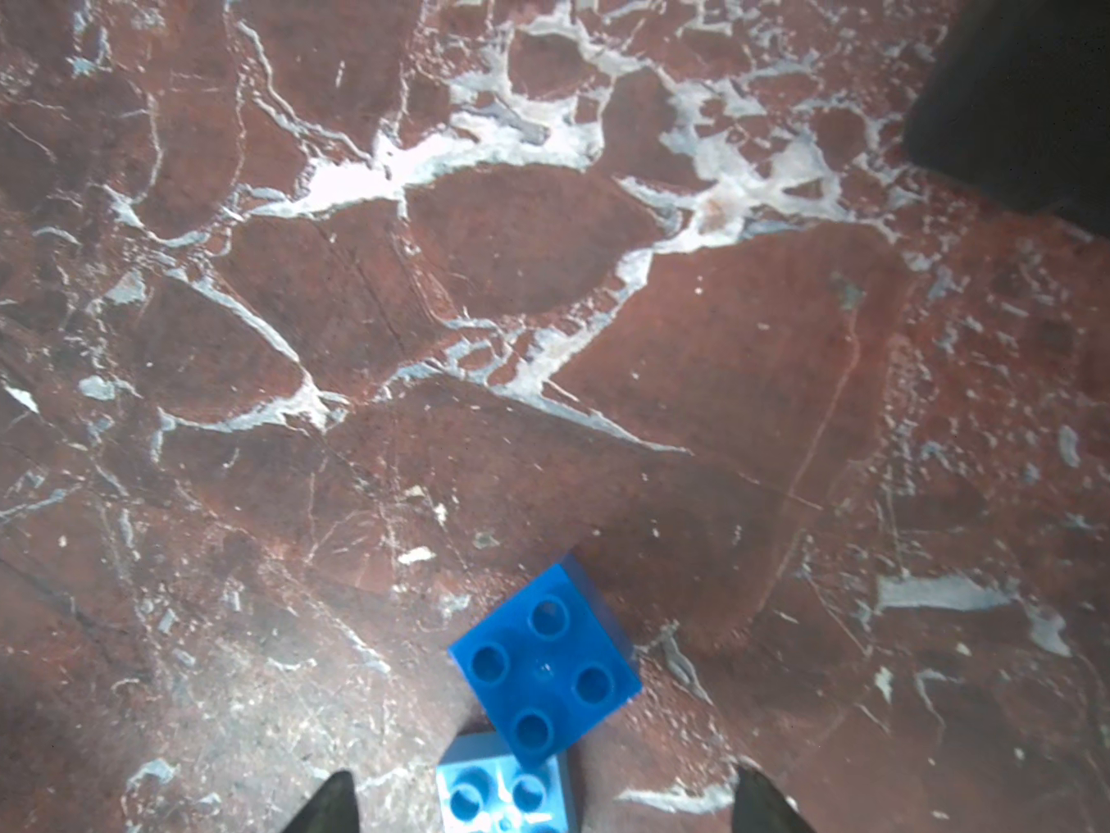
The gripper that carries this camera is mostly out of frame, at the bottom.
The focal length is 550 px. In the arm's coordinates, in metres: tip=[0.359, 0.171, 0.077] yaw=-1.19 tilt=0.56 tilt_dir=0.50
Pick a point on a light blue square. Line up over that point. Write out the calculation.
Light blue square: pixel (505, 823)
Where the gripper would land: (555, 740)
Offset right in the picture ≈ -0.014 m
Offset up in the picture ≈ -0.026 m
Picture right, in the arm's axes = (cos(yaw), sin(yaw)) = (cos(-1.19), sin(-1.19)) = (0.372, -0.928)
Picture up, in the arm's axes = (-sin(yaw), cos(yaw)) = (0.928, 0.372)
Move = offset right × picture right + offset up × picture up = -0.014 × (0.372, -0.928) + (-0.026) × (0.928, 0.372) = (-0.029, 0.003) m
New position = tip + move = (0.359, 0.171) + (-0.029, 0.003) = (0.330, 0.174) m
Length of the move = √((-0.029)² + 0.003²) = 0.029 m
Lined up already (within 0.02 m)? 0.029 ≥ 0.02, so no
